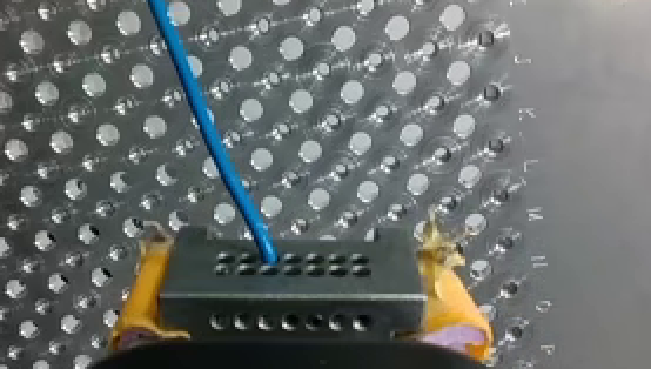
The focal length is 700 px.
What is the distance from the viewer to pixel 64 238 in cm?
29.6

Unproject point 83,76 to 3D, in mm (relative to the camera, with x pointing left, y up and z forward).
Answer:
(96, 43, 277)

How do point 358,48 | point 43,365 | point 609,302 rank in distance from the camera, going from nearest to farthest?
point 358,48 → point 609,302 → point 43,365

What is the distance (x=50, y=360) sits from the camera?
1.029ft

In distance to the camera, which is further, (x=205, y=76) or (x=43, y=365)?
(x=43, y=365)

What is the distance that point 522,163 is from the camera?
277 millimetres

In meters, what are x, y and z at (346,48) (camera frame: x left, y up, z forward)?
(-0.008, 0.051, 0.268)

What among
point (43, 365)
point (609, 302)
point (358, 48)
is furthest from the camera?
point (43, 365)

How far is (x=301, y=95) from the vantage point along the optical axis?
0.901ft

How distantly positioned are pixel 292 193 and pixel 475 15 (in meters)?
0.096

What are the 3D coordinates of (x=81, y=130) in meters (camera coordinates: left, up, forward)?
(0.099, 0.022, 0.283)

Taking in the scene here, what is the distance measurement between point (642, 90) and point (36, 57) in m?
0.230

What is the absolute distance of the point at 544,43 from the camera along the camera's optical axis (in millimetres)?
265

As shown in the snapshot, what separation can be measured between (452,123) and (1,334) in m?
0.219

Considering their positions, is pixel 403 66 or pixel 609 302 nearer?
pixel 403 66

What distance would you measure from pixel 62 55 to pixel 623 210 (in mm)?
228

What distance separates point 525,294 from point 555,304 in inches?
0.51

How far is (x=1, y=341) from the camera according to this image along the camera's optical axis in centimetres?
31.2

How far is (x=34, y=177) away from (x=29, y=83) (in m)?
0.039

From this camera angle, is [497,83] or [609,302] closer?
[497,83]

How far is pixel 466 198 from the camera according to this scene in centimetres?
28.3

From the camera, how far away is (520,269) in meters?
0.289

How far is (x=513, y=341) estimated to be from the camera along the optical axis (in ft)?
0.978
